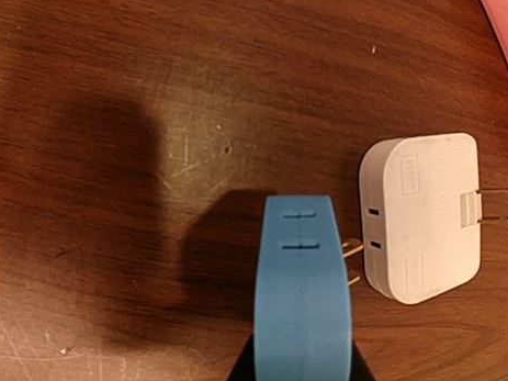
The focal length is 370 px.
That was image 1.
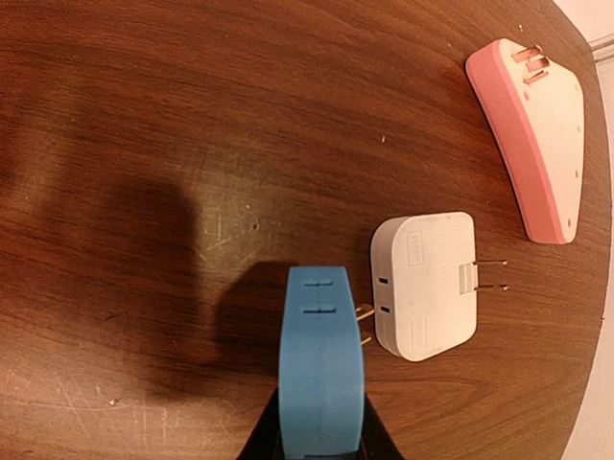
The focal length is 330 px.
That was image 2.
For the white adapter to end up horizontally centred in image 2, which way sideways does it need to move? left
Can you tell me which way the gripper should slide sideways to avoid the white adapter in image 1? left
